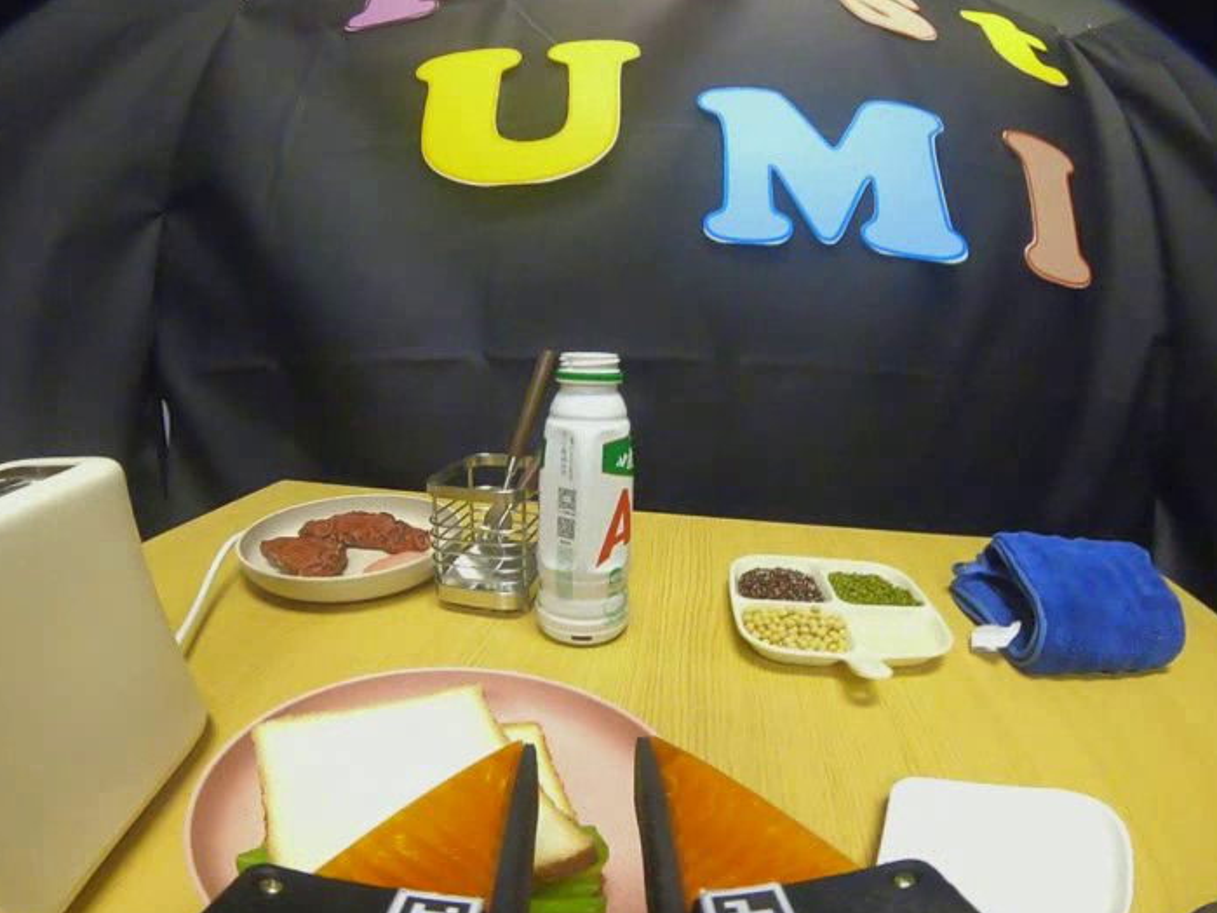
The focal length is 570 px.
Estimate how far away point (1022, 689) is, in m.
0.288
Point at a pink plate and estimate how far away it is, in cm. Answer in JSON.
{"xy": [598, 713], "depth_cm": 26.6}
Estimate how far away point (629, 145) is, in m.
0.583
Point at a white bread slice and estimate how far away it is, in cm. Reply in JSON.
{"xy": [357, 770], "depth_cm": 14.7}
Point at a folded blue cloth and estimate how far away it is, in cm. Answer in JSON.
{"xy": [1071, 601], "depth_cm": 29.7}
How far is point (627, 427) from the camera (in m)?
0.339
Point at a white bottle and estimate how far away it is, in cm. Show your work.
Position in the image: (585, 502)
Opposite edges: (538, 497), (632, 500)
Size in pixels = √((632 - 538)² + (500 - 497)²) = 94 px
True size ≈ 5.7 cm
Depth = focal length · true size / size in pixels = 570 · 5.7 / 94 = 34.6 cm
